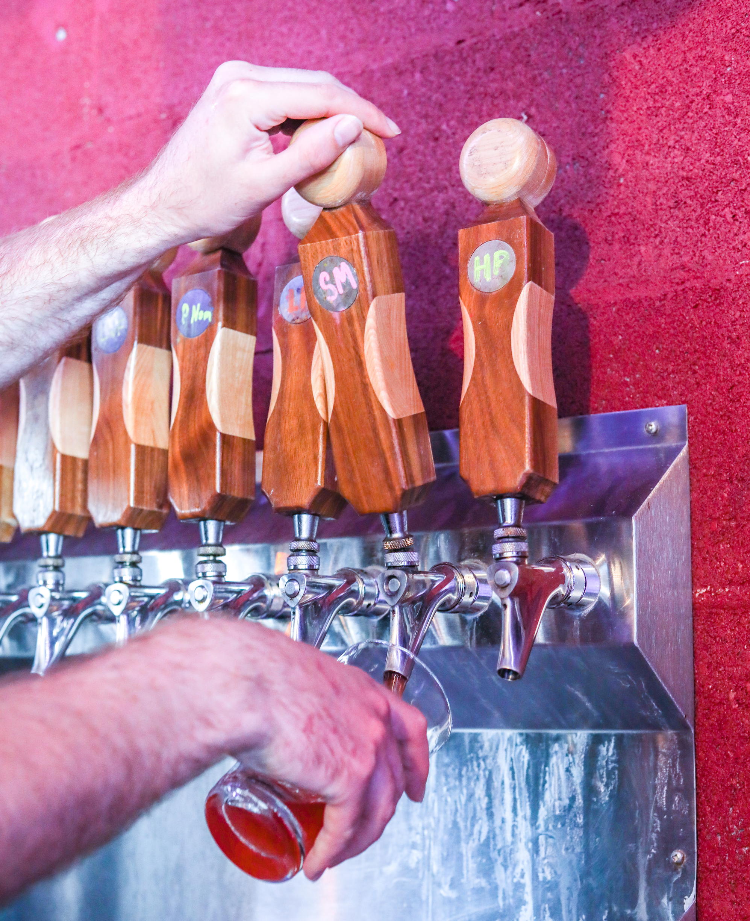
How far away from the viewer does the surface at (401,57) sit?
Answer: The distance between the lens and the surface at (401,57) is 116.2 centimeters.
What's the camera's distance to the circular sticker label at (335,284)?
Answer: The picture puts the circular sticker label at (335,284) at a depth of 93.0 centimeters.
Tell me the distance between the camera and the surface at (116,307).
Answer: The surface at (116,307) sits 110.3 centimeters from the camera.
